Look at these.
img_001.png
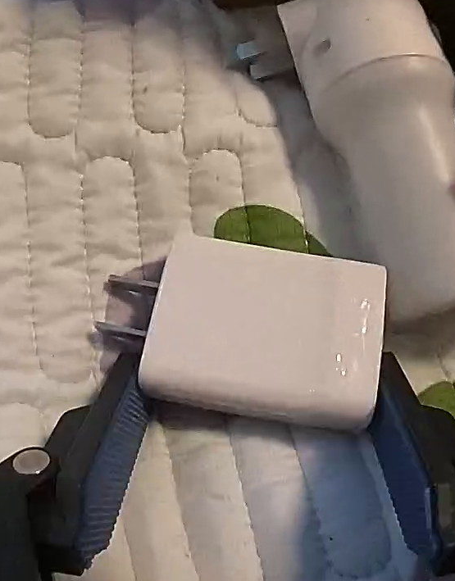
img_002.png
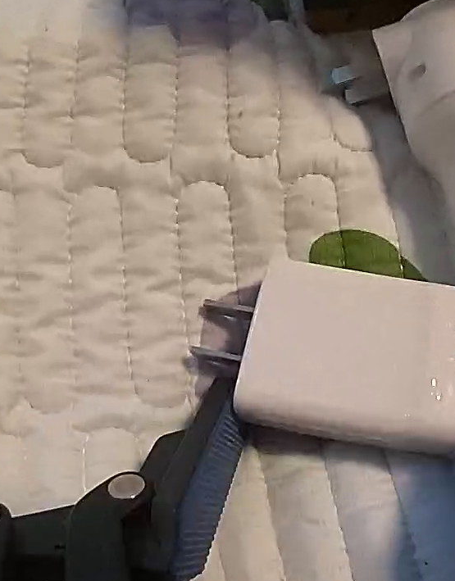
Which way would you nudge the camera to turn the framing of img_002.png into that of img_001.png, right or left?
right
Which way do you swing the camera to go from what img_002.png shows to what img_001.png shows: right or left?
right
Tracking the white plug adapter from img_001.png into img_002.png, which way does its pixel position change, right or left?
right
